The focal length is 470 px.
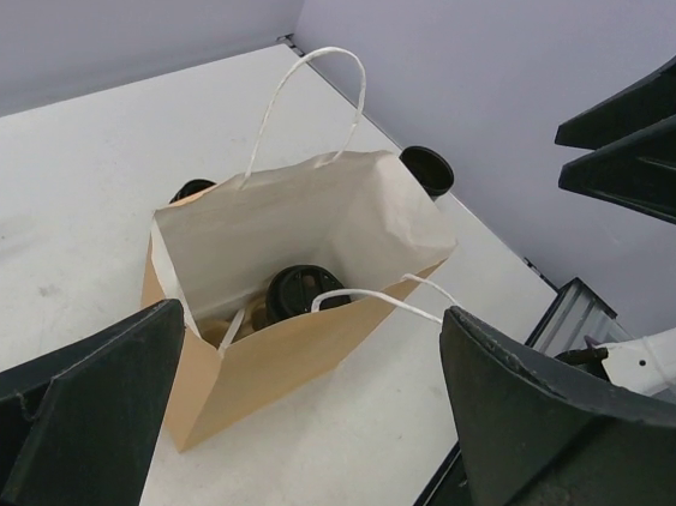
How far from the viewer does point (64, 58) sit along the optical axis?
2.110 ft

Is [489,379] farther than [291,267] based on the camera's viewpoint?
No

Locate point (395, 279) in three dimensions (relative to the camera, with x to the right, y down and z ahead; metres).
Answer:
(0.054, 0.026, 0.448)

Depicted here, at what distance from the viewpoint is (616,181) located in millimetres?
240

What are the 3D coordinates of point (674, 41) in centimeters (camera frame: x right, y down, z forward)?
(42.8, -27.0, 61.1)

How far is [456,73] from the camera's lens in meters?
0.814

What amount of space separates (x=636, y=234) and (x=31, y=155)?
880 millimetres

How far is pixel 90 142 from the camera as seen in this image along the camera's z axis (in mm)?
631

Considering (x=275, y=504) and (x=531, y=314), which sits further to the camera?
(x=531, y=314)

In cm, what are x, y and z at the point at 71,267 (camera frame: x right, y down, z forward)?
(-30.3, 1.7, 52.4)

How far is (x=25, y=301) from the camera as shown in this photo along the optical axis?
0.486 m

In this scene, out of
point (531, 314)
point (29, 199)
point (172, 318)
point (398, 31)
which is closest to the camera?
point (172, 318)

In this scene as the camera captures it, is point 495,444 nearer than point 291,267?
Yes

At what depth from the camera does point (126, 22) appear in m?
0.675

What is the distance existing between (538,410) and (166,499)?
455 mm

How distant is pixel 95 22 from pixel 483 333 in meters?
0.725

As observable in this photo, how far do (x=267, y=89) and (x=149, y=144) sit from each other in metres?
0.260

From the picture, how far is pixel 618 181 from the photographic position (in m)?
0.239

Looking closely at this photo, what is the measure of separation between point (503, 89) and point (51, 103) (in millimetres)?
686

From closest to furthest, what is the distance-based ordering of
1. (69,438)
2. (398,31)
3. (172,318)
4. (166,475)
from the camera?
(69,438), (172,318), (166,475), (398,31)

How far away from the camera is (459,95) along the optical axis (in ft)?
2.712

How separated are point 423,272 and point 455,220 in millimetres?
480

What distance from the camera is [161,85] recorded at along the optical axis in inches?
29.25
